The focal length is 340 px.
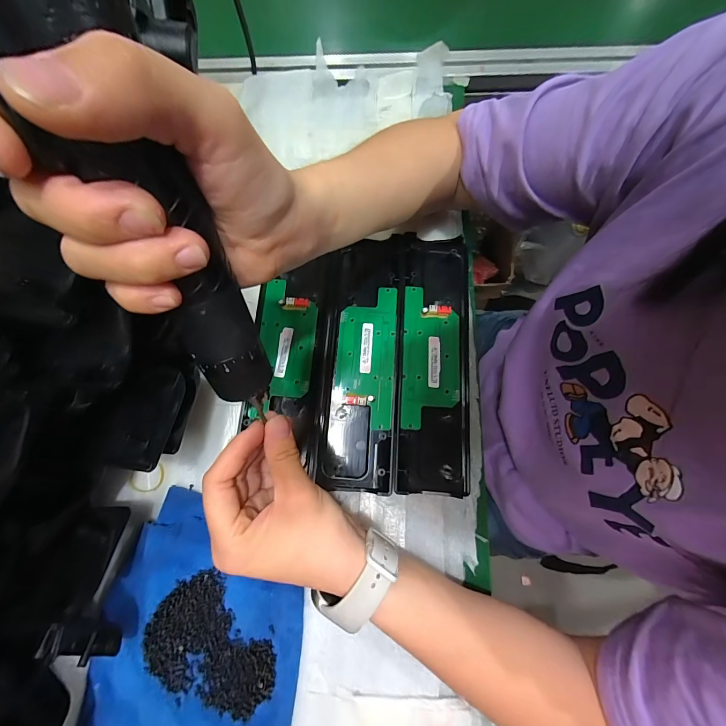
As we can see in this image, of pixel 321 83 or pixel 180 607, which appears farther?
pixel 321 83

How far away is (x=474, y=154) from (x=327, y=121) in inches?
8.23

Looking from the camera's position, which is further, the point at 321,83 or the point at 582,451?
the point at 321,83

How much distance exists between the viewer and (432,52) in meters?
0.400

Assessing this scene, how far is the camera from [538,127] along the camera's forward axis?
0.234 meters

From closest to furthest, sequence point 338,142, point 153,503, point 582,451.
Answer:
point 582,451
point 153,503
point 338,142

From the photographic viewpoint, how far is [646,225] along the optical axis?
20.6cm

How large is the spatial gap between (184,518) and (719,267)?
1.306 feet

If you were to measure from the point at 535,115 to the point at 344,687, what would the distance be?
0.454m

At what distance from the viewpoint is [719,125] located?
0.546ft

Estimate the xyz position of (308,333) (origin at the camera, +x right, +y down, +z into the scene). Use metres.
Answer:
(-0.054, -0.029, 0.331)

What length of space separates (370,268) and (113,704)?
16.83 inches

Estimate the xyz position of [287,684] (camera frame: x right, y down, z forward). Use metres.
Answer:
(-0.061, 0.257, 0.269)

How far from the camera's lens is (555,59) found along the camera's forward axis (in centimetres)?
40.4

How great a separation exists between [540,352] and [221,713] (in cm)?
38.8

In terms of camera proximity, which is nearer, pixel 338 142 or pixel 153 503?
pixel 153 503

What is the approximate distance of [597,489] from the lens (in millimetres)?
240

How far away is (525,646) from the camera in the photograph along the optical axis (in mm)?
234

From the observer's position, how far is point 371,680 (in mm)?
272

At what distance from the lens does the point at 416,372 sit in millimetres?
315

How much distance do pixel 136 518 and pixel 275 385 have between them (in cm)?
17.3

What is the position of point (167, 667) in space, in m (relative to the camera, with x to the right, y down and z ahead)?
(-0.158, 0.246, 0.272)

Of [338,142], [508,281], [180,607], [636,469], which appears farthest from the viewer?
[508,281]
